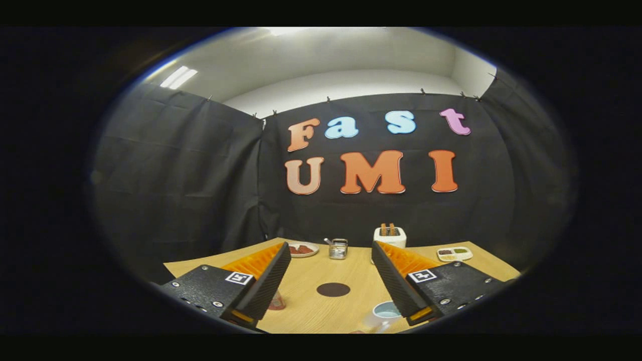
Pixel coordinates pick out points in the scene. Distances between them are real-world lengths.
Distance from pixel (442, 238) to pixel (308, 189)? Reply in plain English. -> From pixel (308, 189) to pixel (442, 238) it is 36.5 inches.
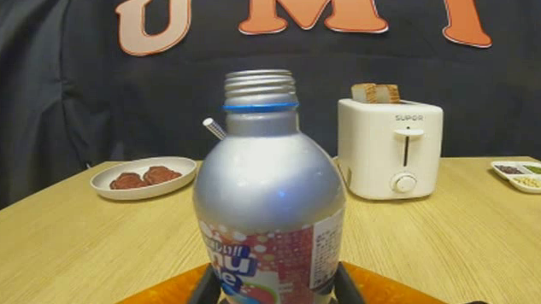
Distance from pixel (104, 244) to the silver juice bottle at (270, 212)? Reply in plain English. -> From the silver juice bottle at (270, 212) to pixel (104, 244) it is 12.1 inches.
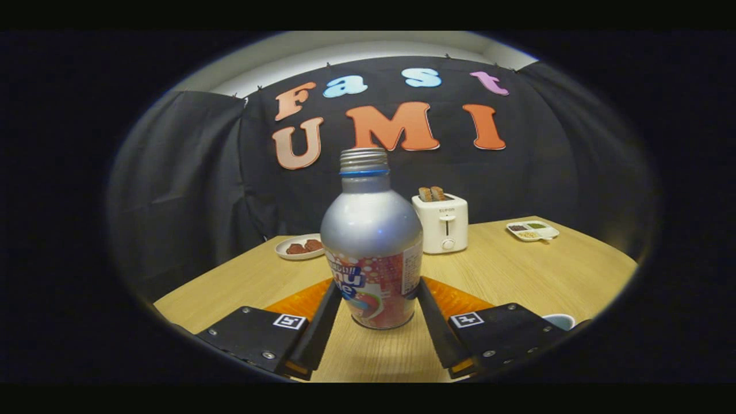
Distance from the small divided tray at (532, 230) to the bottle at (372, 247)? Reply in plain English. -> From the bottle at (372, 247) to the small divided tray at (532, 230) it is 24.0 inches.
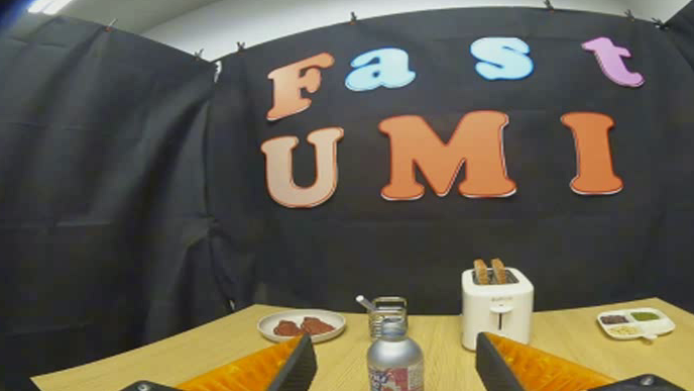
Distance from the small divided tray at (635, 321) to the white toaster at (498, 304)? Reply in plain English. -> From the white toaster at (498, 304) to the small divided tray at (635, 321) it is 15.2 inches.
